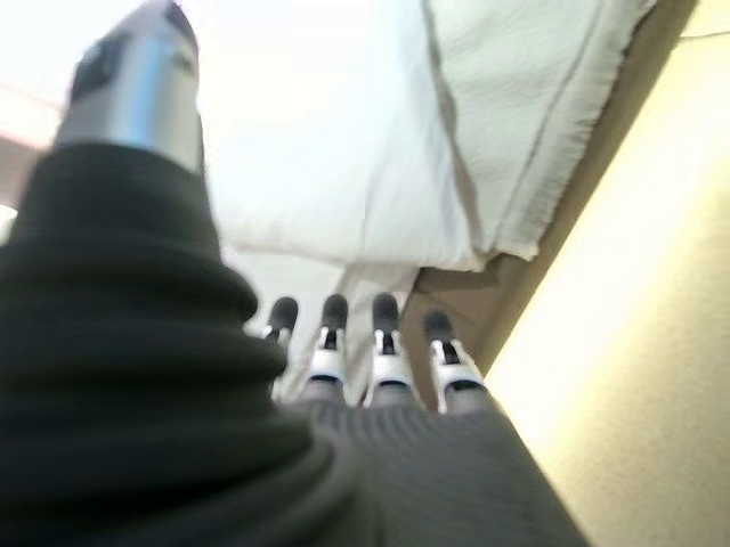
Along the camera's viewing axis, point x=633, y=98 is 0.489 metres out.
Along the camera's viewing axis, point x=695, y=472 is 0.494 metres out.
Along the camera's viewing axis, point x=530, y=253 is 0.549 metres out.
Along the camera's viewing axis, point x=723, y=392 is 0.490 metres out.
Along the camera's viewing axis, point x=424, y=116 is 0.526 metres out.
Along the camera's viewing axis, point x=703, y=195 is 0.567 metres out.
